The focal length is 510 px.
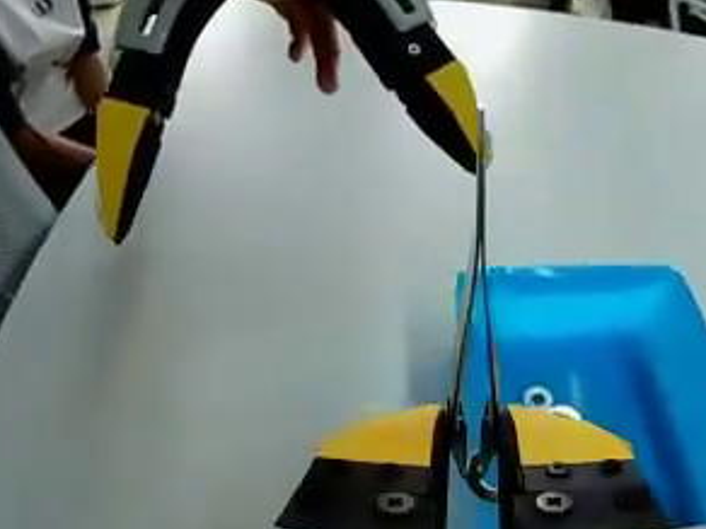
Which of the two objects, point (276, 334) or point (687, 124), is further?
point (687, 124)

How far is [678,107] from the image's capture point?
454 mm

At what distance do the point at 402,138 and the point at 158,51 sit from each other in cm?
26.3

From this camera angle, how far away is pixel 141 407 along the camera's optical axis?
0.799ft

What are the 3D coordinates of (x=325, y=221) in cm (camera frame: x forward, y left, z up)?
(33.9, 1.9, 2.8)

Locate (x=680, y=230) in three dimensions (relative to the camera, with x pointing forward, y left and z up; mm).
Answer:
(321, -240, 19)

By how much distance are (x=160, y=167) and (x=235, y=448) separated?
23.7 cm

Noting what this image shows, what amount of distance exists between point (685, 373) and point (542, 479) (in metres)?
0.19

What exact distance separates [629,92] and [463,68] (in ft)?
1.27

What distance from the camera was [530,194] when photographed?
1.166 feet

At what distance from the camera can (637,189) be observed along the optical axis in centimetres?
35.7

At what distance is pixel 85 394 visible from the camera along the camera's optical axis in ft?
0.81

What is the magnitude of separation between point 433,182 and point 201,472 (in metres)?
0.25

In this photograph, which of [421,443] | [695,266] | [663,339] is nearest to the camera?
[421,443]

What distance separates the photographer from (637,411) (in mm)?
228

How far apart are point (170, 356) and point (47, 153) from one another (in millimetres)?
607

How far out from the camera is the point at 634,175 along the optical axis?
37.0cm

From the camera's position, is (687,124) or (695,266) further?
(687,124)

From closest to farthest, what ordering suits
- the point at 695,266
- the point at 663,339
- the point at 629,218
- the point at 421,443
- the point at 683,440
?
the point at 421,443 → the point at 683,440 → the point at 663,339 → the point at 695,266 → the point at 629,218

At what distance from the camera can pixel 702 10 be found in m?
1.46

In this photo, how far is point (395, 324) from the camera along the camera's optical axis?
280 mm

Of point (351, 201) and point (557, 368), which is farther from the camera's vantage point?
point (351, 201)

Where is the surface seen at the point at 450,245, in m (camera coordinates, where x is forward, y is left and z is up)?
(0.321, -0.062, 0.012)
